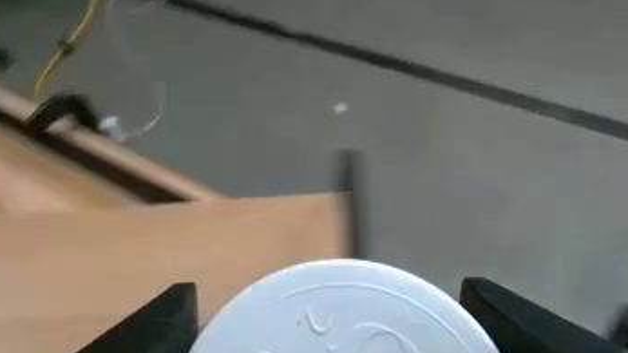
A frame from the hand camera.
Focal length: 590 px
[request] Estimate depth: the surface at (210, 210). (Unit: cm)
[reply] I'd say 35.0cm.
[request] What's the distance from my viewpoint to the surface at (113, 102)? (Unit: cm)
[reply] 199.5cm from the camera.
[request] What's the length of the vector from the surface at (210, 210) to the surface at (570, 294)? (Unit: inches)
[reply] Best guess: 49.2in.
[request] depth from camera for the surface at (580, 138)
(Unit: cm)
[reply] Somewhere near 171.3cm.
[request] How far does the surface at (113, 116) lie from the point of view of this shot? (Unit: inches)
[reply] 76.5in, roughly.
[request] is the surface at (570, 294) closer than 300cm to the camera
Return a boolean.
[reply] true
